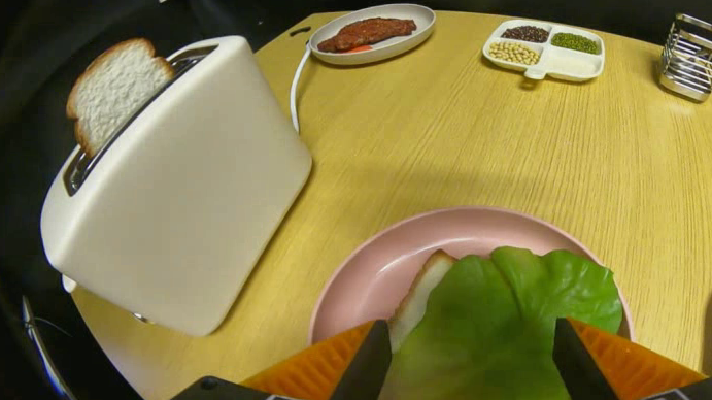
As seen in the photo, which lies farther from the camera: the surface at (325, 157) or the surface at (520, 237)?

The surface at (325, 157).

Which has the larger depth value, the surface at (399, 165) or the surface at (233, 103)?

The surface at (399, 165).

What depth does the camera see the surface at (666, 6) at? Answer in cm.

29.3 cm.

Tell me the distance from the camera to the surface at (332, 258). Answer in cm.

27.7 cm.

